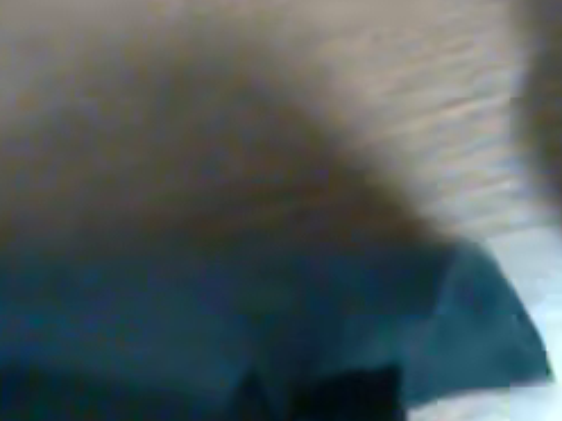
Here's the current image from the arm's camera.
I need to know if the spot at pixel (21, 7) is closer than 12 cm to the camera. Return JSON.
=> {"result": false}
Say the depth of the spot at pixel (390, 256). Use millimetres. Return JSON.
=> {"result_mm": 176}
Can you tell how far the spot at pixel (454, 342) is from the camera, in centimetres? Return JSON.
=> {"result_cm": 17.7}
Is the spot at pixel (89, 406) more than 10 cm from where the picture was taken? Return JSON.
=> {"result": true}
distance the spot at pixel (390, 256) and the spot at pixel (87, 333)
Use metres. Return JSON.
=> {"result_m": 0.077}
